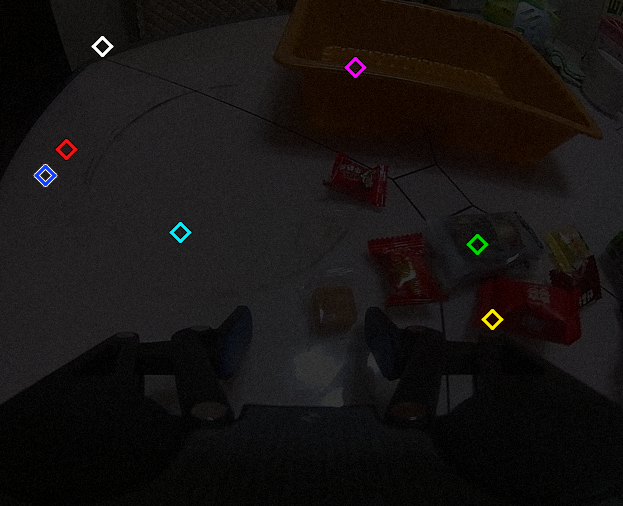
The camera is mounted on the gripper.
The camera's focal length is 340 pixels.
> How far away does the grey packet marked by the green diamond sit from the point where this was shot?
181 millimeters.
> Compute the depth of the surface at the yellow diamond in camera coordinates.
168 millimeters.
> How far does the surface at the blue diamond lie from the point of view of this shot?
223 millimeters.
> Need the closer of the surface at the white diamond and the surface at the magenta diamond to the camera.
The surface at the magenta diamond.
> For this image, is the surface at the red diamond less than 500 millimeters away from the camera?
Yes.
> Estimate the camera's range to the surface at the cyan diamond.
203 millimeters.
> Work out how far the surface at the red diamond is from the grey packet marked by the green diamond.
336 millimeters.
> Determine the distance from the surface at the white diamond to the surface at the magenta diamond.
1232 millimeters.
